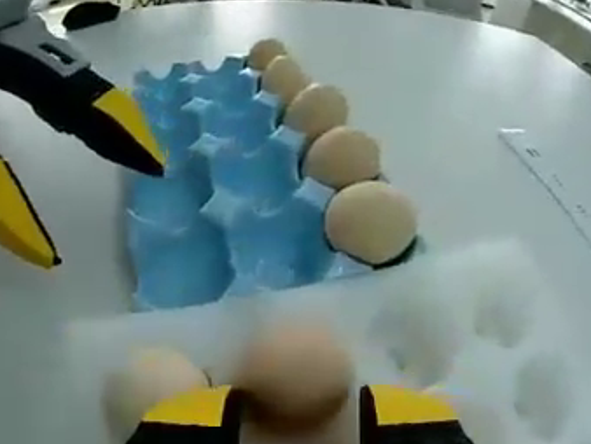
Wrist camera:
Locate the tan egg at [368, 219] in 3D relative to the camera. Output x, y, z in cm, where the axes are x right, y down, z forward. (3.2, 0.1, 16.6)
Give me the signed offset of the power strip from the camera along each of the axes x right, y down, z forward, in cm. (27.2, -1.7, 28.4)
